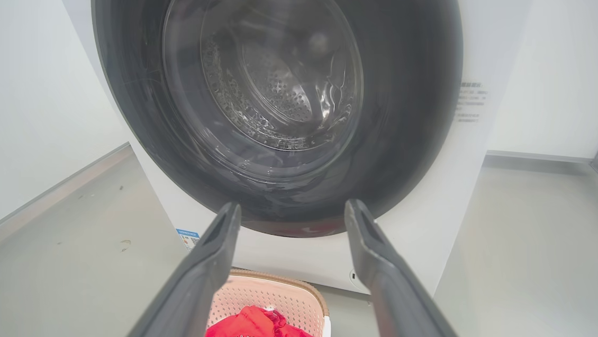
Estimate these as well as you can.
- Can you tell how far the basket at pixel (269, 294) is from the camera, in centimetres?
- approx. 46.6 centimetres
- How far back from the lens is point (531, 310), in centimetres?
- approx. 43.3 centimetres
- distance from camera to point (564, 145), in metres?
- approx. 0.771 metres
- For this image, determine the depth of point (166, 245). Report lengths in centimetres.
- approx. 67.1 centimetres
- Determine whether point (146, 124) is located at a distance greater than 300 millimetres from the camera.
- yes
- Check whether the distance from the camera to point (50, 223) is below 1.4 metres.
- yes
